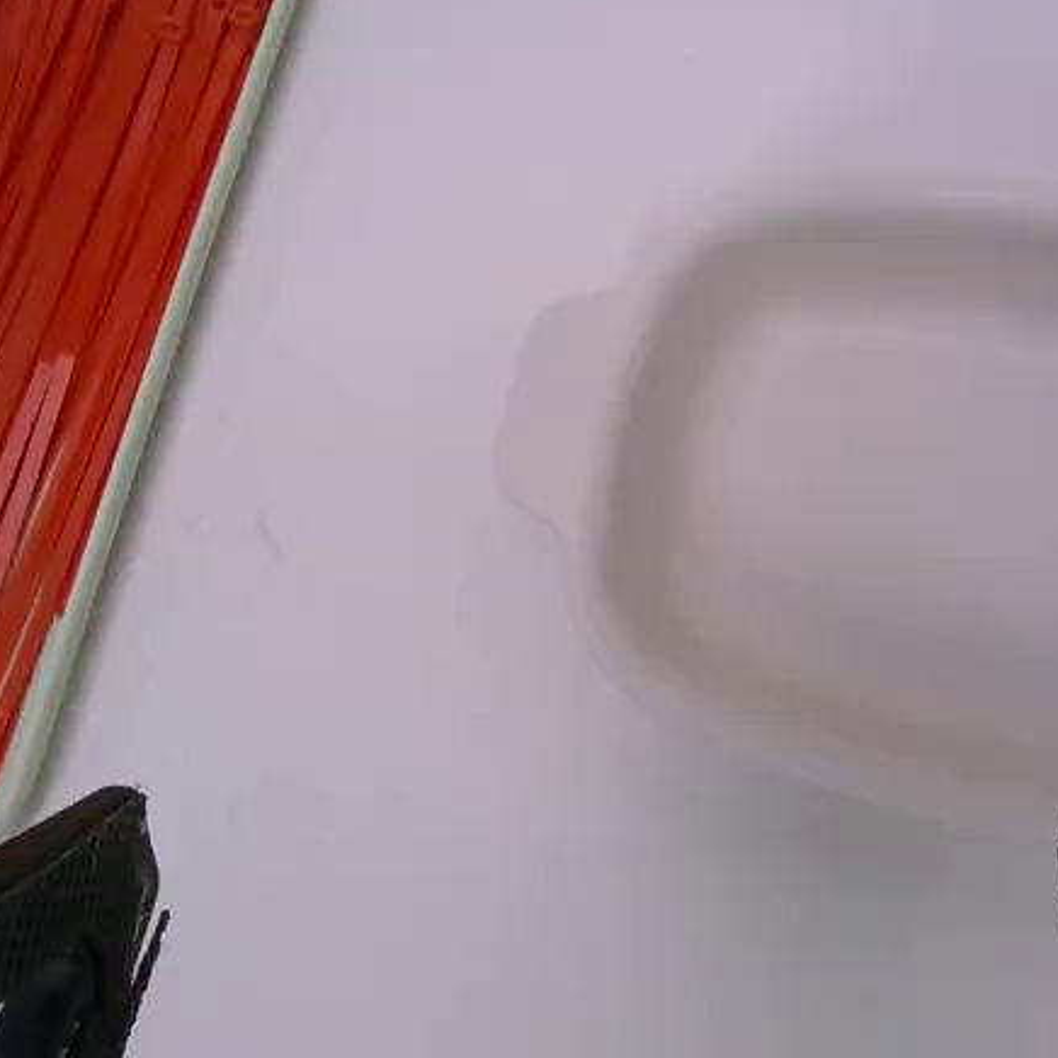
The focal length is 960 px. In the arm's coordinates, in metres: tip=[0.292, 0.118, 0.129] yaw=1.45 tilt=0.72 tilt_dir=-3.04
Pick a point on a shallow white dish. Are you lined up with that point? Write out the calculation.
Shallow white dish: pixel (964, 505)
Going straight down, the gripper lands at: (740, 763)
Gap right in the picture ≈ 0.063 m
Gap up in the picture ≈ 0.066 m
Picture right, in the arm's axes = (cos(yaw), sin(yaw)) = (cos(1.45), sin(1.45)) = (0.121, 0.993)
Picture up, in the arm's axes = (-sin(yaw), cos(yaw)) = (-0.993, 0.121)
Move = gap right * picture right + gap up * picture up = 0.063 * (0.121, 0.993) + 0.066 * (-0.993, 0.121) = (-0.058, 0.071) m
Target = tip + move = (0.292, 0.118) + (-0.058, 0.071) = (0.234, 0.189) m
Distance to move = sqrt((-0.058)^2 + 0.071^2) = 0.092 m
Lined up (within 0.02 m)? 0.092 >= 0.02, so no
